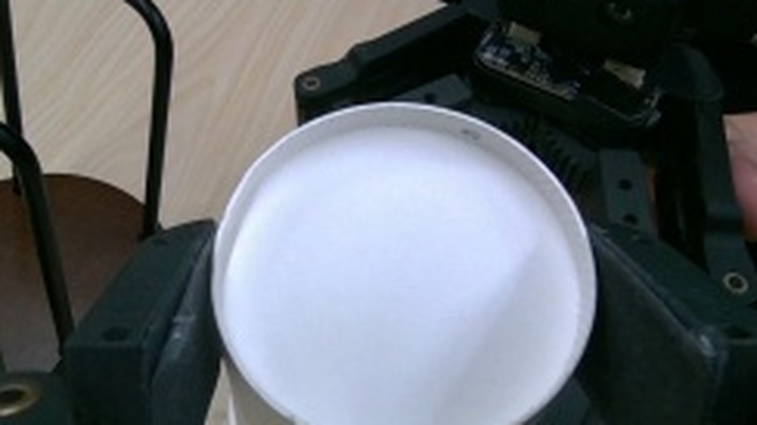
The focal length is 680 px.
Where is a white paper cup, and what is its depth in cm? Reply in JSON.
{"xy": [407, 280], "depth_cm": 9.0}
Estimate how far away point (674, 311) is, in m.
0.076
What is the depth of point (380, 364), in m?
0.084
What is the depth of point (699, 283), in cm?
8.2
